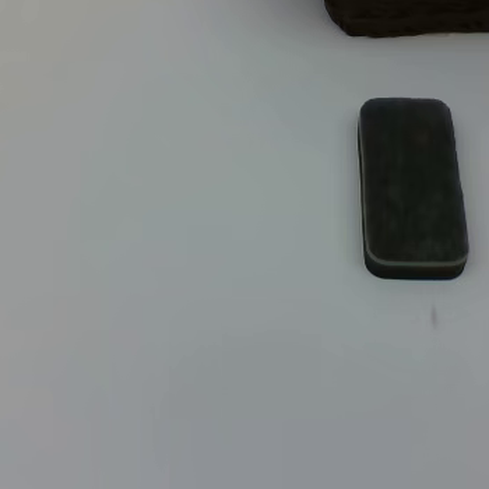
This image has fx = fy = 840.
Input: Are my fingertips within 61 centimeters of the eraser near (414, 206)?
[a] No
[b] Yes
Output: b
